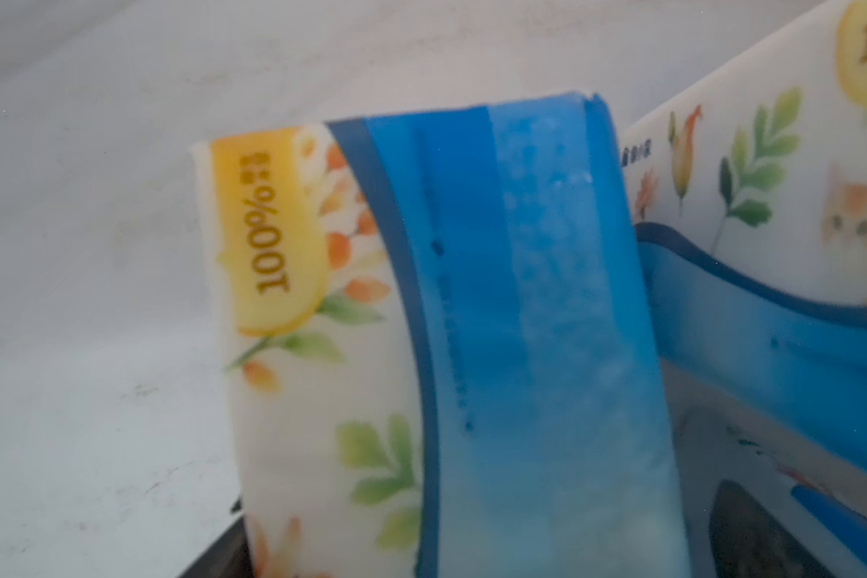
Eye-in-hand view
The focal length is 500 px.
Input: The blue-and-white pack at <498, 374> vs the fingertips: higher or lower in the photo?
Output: higher
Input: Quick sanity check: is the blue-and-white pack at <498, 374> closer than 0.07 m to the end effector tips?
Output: yes
